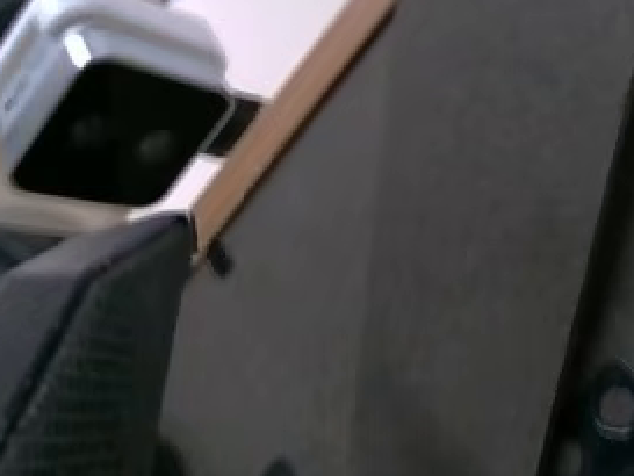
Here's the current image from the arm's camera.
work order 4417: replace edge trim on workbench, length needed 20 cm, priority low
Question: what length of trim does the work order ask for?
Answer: 20 cm

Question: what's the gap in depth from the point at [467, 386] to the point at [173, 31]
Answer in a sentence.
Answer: The additional distance from the camera to the point at [173, 31], beyond the point at [467, 386], is 6.5 centimeters.

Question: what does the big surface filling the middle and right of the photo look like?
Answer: plain dark grey, a bit blurry

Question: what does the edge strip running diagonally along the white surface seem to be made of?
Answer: it looks like it's made of wood.

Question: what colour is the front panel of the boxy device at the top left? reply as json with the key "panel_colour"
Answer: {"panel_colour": "black"}

